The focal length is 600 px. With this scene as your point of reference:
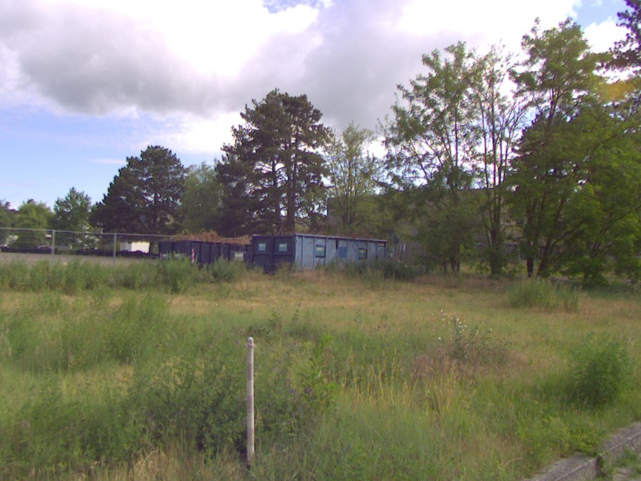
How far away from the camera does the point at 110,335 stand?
6662 mm

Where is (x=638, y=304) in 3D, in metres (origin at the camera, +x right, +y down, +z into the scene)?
(9.14, 1.80, 19.02)

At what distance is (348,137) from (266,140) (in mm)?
8682

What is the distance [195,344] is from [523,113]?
23.6 meters

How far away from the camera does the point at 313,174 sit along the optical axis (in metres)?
71.7

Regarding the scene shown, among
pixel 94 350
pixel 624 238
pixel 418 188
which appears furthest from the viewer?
pixel 418 188

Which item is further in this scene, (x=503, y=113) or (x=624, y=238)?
(x=503, y=113)

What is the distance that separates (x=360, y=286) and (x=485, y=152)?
7530mm

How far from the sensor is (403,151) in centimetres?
2646

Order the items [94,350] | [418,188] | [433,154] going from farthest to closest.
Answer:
[433,154] > [418,188] > [94,350]

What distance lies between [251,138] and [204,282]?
176 feet

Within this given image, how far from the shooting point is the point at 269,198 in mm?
59320

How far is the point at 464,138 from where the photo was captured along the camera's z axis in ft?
95.9

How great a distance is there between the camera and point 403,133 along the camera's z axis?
26749mm

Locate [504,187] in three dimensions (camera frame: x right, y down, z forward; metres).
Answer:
(6.56, -1.83, 23.06)

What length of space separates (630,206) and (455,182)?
6404 mm

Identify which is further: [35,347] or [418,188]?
[418,188]

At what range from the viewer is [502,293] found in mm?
20256

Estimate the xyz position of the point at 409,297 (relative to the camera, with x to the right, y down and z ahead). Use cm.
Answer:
(251, 160, 1792)

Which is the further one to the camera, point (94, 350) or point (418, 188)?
point (418, 188)

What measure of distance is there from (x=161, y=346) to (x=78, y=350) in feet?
5.19

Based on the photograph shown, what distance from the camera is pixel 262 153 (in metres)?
64.5

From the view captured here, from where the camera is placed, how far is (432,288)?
21.4 metres
